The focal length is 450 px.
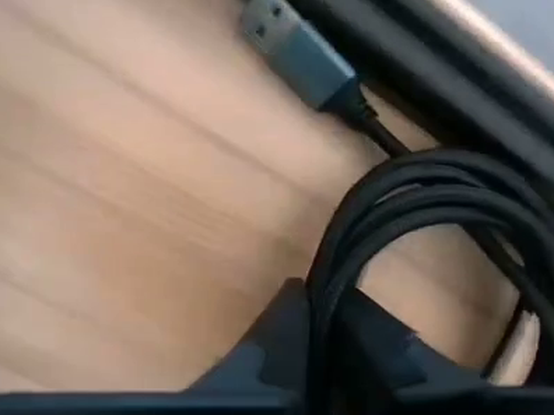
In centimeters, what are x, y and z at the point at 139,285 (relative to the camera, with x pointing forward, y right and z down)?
(10.4, -3.2, 1.8)

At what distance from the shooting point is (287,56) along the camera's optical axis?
111mm

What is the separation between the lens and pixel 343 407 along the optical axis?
87mm

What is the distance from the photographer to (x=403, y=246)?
0.401 ft

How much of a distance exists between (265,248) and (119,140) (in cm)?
4.3

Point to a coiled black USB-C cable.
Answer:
[448,266]

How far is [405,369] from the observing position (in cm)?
6.4

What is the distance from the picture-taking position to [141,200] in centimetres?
10.5

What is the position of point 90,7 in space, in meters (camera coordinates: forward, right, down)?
(0.105, -0.043, -0.046)

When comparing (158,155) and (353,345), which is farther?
(158,155)

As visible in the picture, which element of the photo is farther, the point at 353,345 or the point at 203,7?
the point at 203,7

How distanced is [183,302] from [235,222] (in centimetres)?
2.3

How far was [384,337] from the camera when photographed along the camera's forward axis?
7.5cm

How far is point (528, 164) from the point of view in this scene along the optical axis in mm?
116

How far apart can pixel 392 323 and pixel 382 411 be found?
0.02 metres

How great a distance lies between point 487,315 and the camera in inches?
5.02

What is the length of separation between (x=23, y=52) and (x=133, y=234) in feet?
0.15
